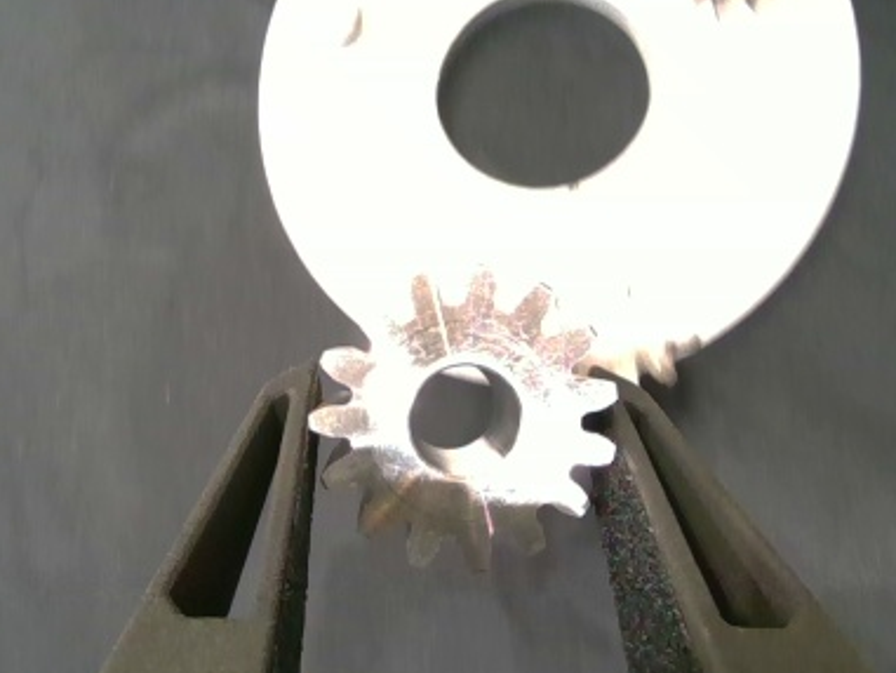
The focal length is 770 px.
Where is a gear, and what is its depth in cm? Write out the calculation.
Location: (466, 490)
Endpoints: (360, 512), (578, 329)
Span in pixels = sqrt((578 - 360)^2 + (512 - 329)^2) = 285 px
Physical span: about 3.9 cm
Distance = focal length * physical span / span in pixels = 770 * 3.9 / 285 = 10.5 cm
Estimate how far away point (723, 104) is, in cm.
17.8
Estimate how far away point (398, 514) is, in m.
0.107
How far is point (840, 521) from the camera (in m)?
0.182
